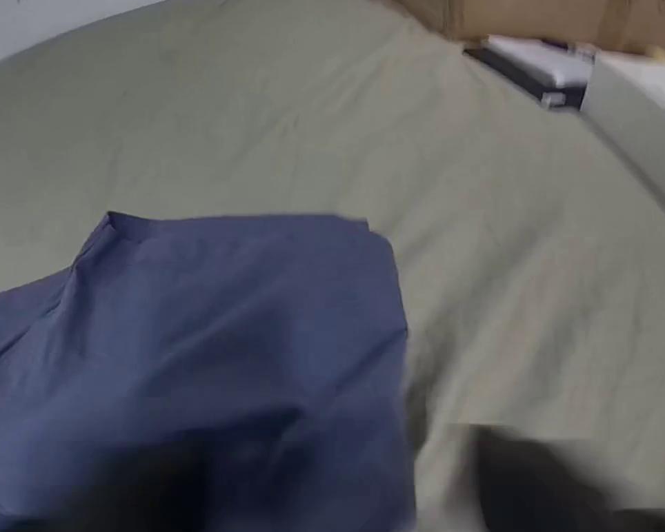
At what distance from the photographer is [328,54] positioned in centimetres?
39.7

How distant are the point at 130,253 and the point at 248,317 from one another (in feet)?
0.32

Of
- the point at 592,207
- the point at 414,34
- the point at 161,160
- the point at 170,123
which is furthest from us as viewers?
the point at 414,34

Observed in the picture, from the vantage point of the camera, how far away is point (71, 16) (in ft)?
2.46

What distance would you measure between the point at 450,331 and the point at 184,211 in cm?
17.5

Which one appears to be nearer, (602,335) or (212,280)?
(602,335)

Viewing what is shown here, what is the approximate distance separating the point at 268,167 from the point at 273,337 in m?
0.12

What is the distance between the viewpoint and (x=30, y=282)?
20.8cm

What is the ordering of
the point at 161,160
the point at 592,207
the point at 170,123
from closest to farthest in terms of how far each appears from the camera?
the point at 592,207 < the point at 161,160 < the point at 170,123

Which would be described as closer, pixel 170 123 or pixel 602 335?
pixel 602 335

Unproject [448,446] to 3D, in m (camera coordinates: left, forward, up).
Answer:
(-0.048, 0.147, -0.075)

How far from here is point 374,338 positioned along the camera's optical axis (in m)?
0.20

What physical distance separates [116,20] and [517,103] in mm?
873

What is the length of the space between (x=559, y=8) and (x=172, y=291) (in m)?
0.58

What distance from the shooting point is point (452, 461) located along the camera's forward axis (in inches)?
5.62

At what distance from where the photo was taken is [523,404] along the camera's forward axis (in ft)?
0.51

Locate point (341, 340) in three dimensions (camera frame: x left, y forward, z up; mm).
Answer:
(-4, 199, -38)

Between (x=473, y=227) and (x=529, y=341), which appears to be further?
(x=473, y=227)

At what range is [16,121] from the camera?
15.17 inches

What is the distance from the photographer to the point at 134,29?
0.59 metres

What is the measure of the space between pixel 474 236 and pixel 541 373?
0.09 meters

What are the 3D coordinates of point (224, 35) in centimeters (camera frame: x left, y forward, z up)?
(15.3, 48.0, 32.5)

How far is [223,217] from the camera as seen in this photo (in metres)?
0.23
